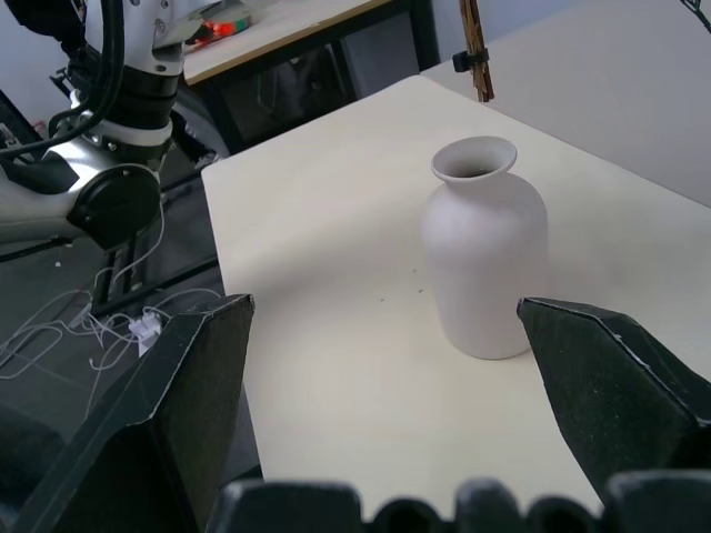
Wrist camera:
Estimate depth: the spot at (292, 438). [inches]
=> 11.9 in
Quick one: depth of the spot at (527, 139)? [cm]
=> 50.5 cm
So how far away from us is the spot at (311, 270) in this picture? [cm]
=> 43.1 cm
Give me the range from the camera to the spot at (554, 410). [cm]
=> 8.8 cm
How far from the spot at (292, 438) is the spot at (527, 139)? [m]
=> 0.415 m
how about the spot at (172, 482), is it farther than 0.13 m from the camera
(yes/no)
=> no
